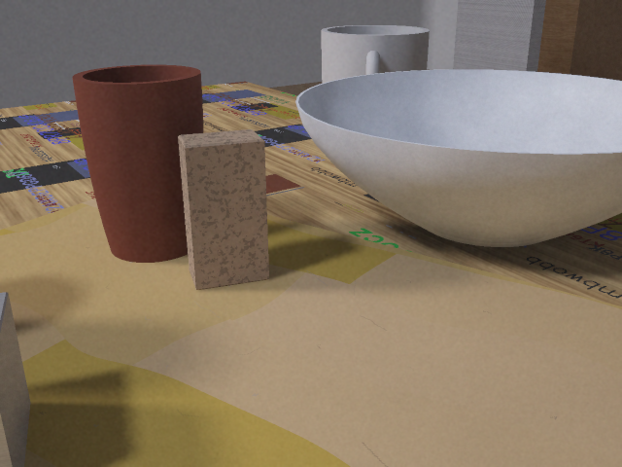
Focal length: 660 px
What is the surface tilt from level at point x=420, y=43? 90°
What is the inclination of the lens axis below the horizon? 22°
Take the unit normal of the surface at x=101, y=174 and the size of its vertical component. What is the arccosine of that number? 85°
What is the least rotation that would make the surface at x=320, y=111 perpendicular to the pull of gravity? 59°
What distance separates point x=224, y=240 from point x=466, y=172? 4 in
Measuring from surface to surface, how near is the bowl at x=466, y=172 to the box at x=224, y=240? 1 in
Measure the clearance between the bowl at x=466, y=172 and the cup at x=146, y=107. 2 in
